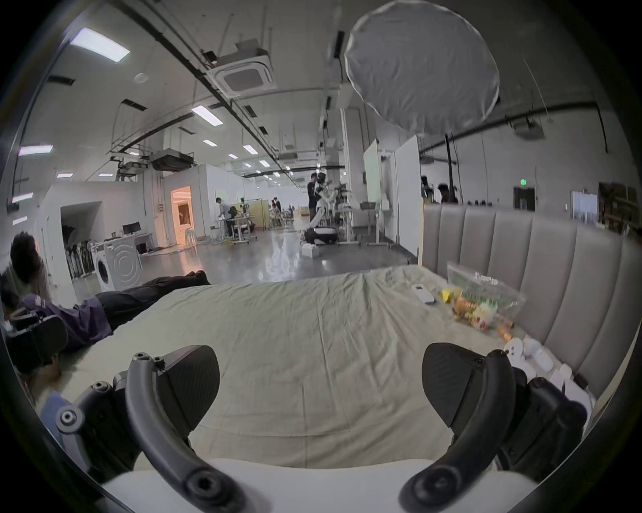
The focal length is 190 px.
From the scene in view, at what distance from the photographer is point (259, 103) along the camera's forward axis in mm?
4888

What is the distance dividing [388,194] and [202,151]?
7.16m

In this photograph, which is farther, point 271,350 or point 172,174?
point 172,174

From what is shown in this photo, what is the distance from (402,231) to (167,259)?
5.79 metres

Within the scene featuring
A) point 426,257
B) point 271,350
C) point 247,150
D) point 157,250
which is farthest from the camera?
point 247,150

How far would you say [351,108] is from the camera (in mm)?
4917

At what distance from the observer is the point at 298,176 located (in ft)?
22.57

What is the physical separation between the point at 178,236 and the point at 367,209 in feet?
22.47

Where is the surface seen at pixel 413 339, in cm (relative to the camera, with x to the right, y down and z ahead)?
(25.7, 23.0, 45.8)

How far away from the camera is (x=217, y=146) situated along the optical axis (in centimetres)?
617.1

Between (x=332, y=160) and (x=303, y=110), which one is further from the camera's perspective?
(x=332, y=160)

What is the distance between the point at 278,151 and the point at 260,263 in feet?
19.65

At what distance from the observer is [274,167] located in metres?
6.98

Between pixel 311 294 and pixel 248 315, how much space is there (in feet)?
0.91

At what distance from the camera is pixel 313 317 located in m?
0.62

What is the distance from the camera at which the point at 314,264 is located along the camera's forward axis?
2.91 meters

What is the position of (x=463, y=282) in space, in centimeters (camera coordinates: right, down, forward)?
(39.6, 7.2, 42.9)

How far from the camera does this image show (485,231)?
0.51 m

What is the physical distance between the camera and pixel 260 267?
118.27 inches

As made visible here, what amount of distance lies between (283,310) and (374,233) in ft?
15.26

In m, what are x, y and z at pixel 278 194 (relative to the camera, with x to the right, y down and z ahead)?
(-1.634, -2.391, 6.879)

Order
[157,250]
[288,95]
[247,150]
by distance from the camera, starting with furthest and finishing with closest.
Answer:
[247,150] → [157,250] → [288,95]

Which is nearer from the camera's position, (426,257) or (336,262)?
(426,257)
